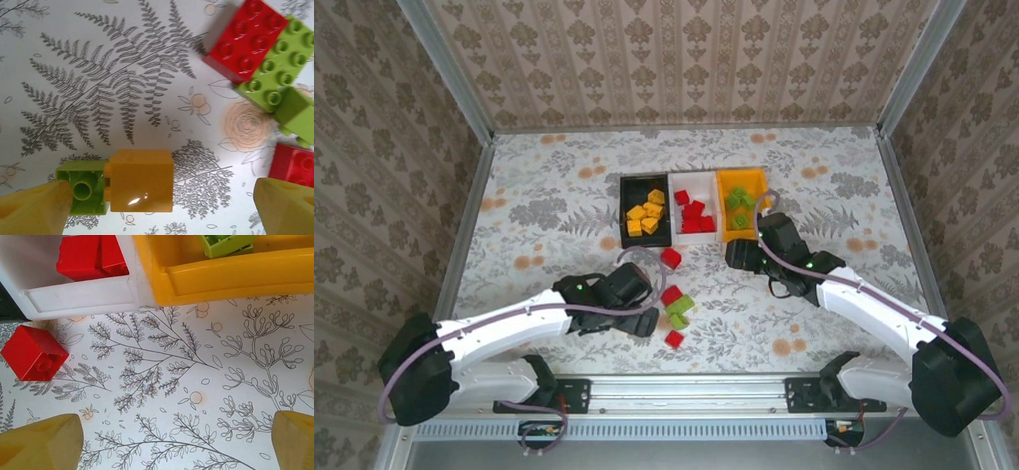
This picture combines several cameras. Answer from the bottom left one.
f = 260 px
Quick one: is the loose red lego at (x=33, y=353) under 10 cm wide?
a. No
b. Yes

b

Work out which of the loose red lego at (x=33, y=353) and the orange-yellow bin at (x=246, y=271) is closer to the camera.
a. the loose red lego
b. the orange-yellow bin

b

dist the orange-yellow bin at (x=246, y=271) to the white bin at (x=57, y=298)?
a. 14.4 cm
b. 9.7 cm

a

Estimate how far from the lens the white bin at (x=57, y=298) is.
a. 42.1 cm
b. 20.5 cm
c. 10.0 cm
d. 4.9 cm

b

